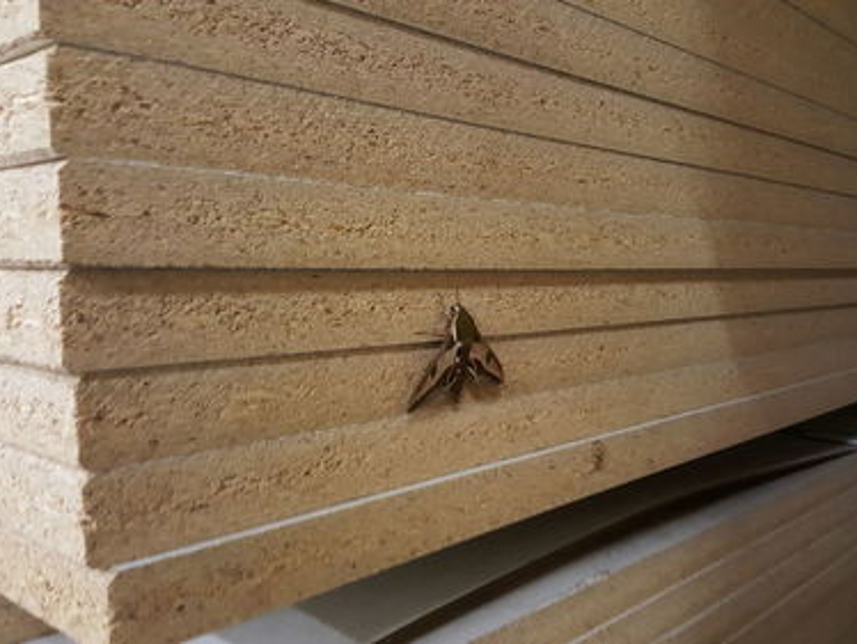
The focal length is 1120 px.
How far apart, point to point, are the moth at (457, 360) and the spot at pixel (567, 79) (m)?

0.116

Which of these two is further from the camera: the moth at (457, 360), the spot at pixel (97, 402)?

moth at (457, 360)

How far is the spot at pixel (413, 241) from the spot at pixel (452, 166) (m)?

0.031

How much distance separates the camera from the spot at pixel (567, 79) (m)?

0.405

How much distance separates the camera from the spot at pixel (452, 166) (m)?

0.365

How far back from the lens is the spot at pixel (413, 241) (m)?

0.352

